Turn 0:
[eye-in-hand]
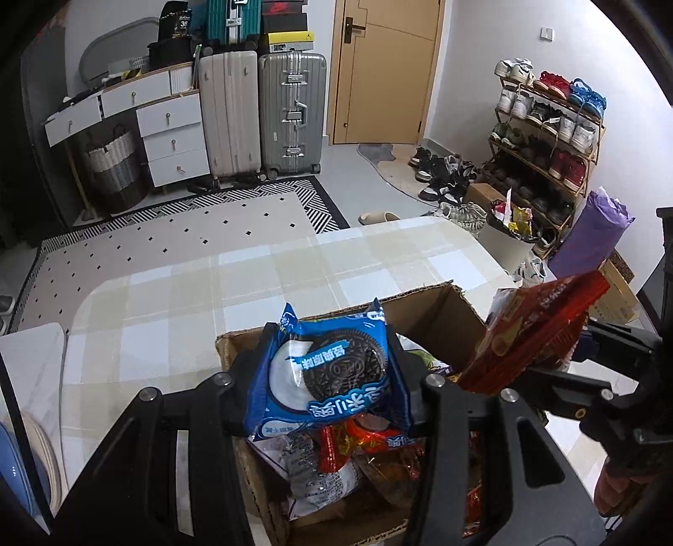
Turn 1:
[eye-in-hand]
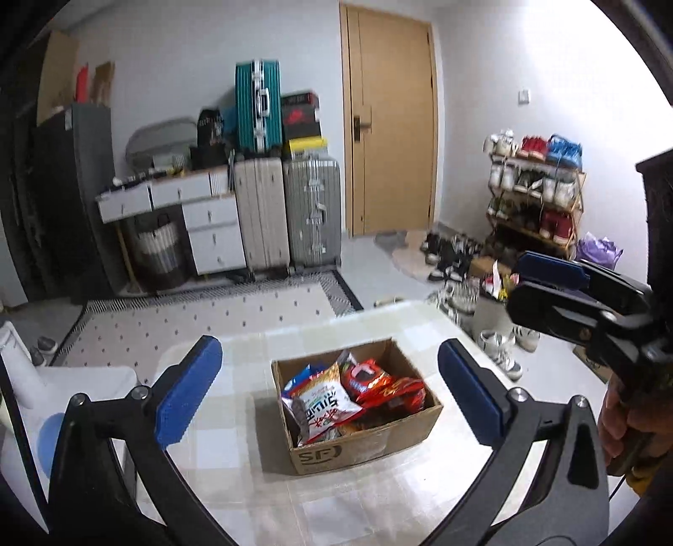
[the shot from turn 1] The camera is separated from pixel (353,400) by 36 centimeters.
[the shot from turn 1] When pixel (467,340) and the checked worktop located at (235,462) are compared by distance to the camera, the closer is the checked worktop located at (235,462).
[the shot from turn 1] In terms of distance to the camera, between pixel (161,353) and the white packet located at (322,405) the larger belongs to pixel (161,353).
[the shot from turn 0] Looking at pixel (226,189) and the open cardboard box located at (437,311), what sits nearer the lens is the open cardboard box located at (437,311).
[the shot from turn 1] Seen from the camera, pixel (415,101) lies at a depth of 245 centimeters.
